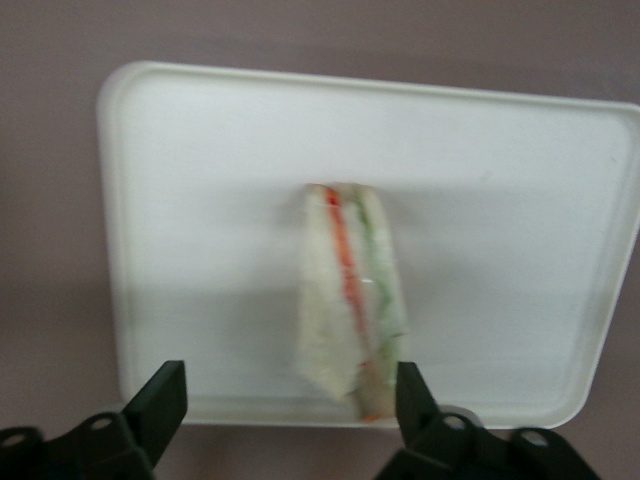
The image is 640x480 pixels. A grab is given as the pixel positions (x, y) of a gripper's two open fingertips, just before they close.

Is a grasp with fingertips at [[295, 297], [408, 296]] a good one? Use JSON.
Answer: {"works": true}

